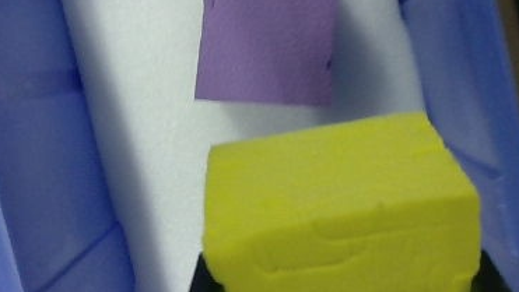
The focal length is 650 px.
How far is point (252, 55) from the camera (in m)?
0.306
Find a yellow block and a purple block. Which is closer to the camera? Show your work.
Yellow block: at (343, 253), depth ~ 13.3 cm
Purple block: at (269, 32), depth ~ 30.6 cm
Comparison: 13.3 < 30.6
Closer to the camera: yellow block
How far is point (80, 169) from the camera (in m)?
0.340
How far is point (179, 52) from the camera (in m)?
0.364
